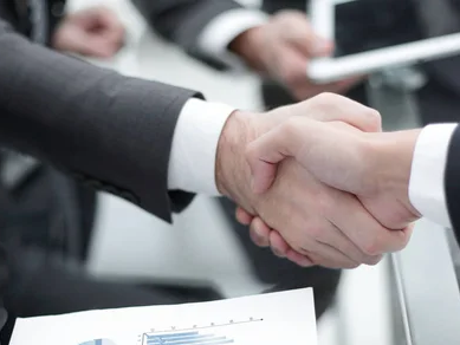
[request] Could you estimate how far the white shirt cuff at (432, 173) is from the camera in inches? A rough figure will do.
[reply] 35 inches
